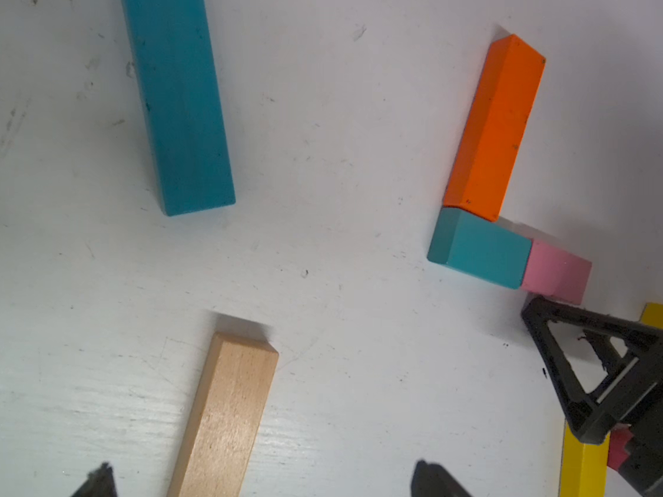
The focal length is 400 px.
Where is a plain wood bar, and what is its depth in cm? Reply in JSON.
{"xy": [220, 438], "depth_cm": 17.6}
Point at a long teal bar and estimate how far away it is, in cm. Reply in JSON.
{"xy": [174, 81], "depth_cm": 14.9}
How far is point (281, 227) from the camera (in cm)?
18.6
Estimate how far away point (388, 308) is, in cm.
21.6
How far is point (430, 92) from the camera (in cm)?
20.6
